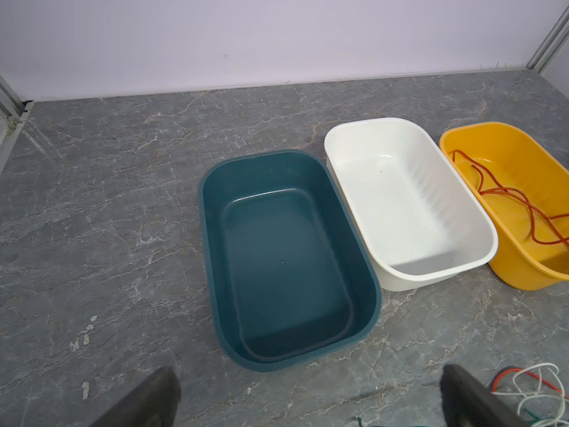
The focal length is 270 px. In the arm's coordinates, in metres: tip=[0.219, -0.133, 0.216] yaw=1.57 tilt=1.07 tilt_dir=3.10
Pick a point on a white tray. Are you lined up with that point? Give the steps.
White tray: pixel (350, 143)
Going straight down, the gripper lands at: (283, 414)
Error right in the picture ≈ 0.092 m
Error up in the picture ≈ 0.337 m
Picture right, in the arm's axes = (cos(yaw), sin(yaw)) = (cos(1.57), sin(1.57)) = (0.001, 1.000)
Picture up, in the arm's axes = (-sin(yaw), cos(yaw)) = (-1.000, 0.001)
Move = error right × picture right + error up × picture up = 0.092 × (0.001, 1.000) + 0.337 × (-1.000, 0.001) = (-0.337, 0.092) m
Target = tip + move = (0.219, -0.133) + (-0.337, 0.092) = (-0.118, -0.041) m
Length of the move = √((-0.337)² + 0.092²) = 0.349 m
Lined up (within 0.02 m)? 0.349 ≥ 0.02, so no
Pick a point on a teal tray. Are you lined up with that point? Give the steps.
Teal tray: pixel (211, 228)
Going straight down, the gripper lands at: (283, 414)
Error right in the picture ≈ -0.093 m
Error up in the picture ≈ 0.172 m
Picture right, in the arm's axes = (cos(yaw), sin(yaw)) = (cos(1.57), sin(1.57)) = (0.001, 1.000)
Picture up, in the arm's axes = (-sin(yaw), cos(yaw)) = (-1.000, 0.001)
Move = error right × picture right + error up × picture up = -0.093 × (0.001, 1.000) + 0.172 × (-1.000, 0.001) = (-0.172, -0.093) m
Target = tip + move = (0.219, -0.133) + (-0.172, -0.093) = (0.047, -0.226) m
Length of the move = √((-0.172)² + (-0.093)²) = 0.196 m
Lined up (within 0.02 m)? 0.196 ≥ 0.02, so no
